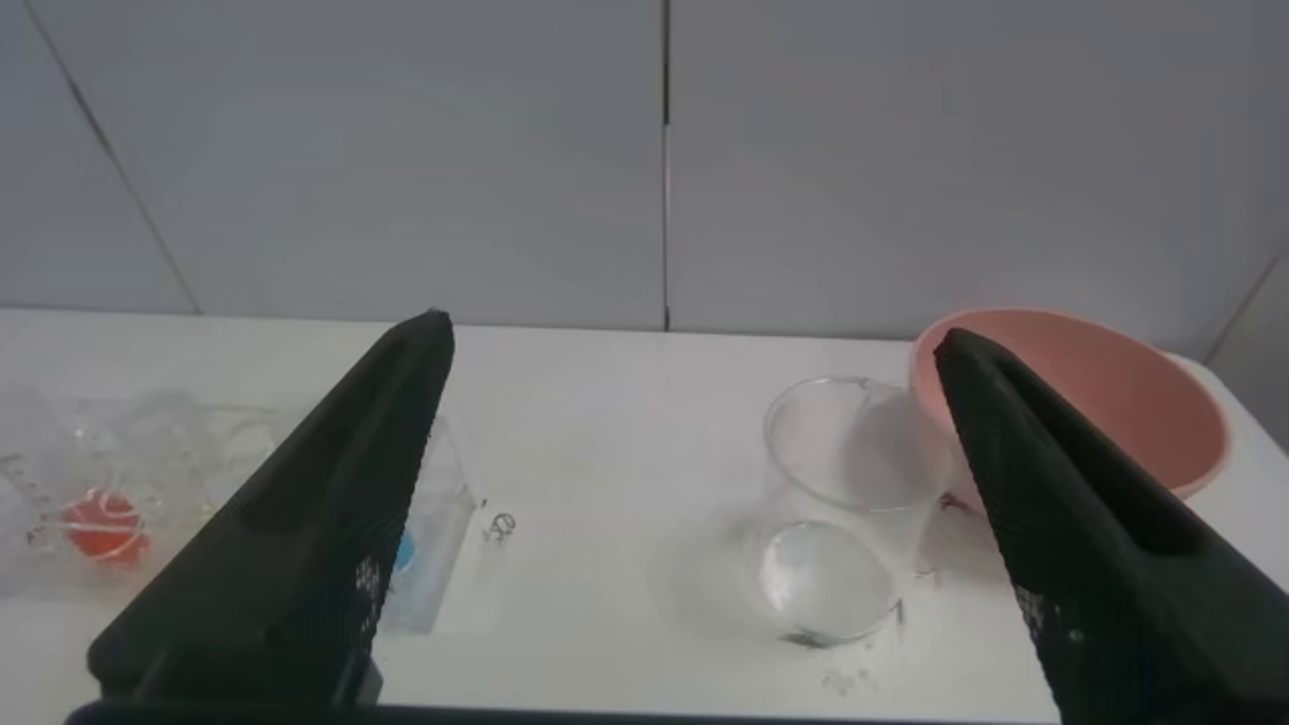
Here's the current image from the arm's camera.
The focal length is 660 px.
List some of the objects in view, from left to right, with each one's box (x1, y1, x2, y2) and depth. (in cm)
- clear plastic bag: [0, 387, 300, 594]; 39.5 cm
- red round object: [62, 489, 149, 566]; 35.2 cm
- clear plastic bag: [381, 417, 475, 634]; 37.5 cm
- clear plastic cup: [753, 379, 953, 646]; 30.3 cm
- pink bowl: [910, 308, 1229, 512]; 36.0 cm

